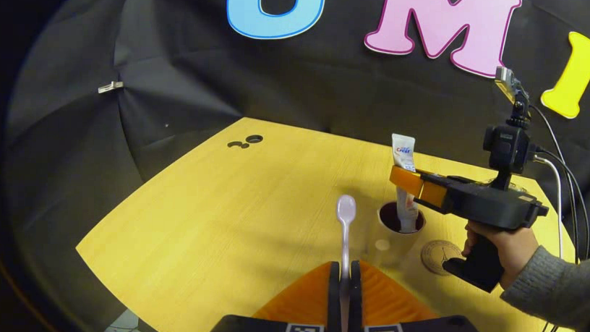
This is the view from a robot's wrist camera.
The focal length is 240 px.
Tell me the distance from the viewpoint to the surface at [430, 323]. Answer in a sentence.
The surface at [430, 323] sits about 2.3in away.
Tell me the distance from the viewpoint to the surface at [502, 175]. Answer in a sentence.
The surface at [502, 175] sits about 6.5in away.
Tell me the distance from the viewpoint to the surface at [502, 179]. Answer in a sentence.
The surface at [502, 179] sits about 6.5in away.
Tell me the distance from the viewpoint to the surface at [458, 102]. Answer in a sentence.
The surface at [458, 102] sits about 17.8in away.
